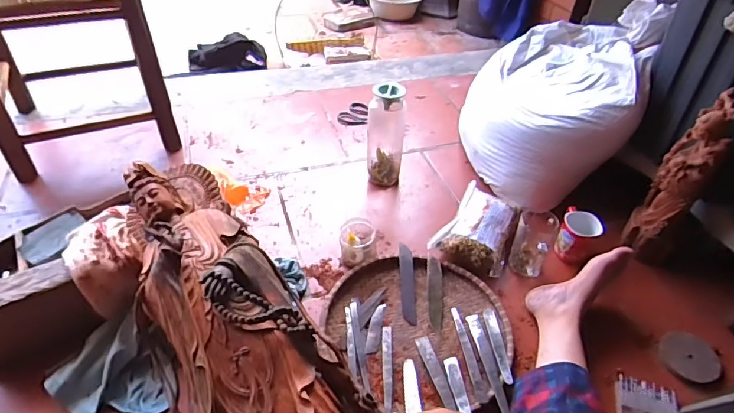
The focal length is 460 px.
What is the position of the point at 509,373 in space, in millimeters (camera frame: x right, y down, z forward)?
(237, 278, 756)

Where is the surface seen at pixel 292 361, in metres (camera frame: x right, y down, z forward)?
(-0.090, 0.190, 0.566)

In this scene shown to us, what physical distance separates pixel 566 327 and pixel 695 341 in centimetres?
26.7

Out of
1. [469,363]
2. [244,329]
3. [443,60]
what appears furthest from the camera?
[443,60]

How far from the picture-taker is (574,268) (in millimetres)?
942

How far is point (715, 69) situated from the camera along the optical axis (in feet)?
2.789

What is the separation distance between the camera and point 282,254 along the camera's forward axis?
98.0 cm

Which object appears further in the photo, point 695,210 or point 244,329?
point 695,210

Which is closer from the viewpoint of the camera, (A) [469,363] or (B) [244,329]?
(B) [244,329]

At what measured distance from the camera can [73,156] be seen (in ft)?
4.075

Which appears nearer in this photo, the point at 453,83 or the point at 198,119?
the point at 198,119

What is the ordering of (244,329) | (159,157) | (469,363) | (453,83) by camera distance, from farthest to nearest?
(453,83), (159,157), (469,363), (244,329)

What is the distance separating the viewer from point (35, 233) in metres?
0.874

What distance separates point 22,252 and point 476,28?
1899 millimetres

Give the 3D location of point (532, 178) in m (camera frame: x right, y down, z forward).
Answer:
(0.384, -0.065, 1.057)

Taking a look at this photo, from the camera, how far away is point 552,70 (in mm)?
1139

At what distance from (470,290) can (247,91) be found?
0.992m

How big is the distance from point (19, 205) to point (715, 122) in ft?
4.732

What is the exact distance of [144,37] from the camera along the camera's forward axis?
3.568 feet

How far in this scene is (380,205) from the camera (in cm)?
111.3

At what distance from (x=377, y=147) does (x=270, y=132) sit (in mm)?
361

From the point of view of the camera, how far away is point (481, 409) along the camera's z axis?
710mm

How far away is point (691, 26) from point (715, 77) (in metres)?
0.109
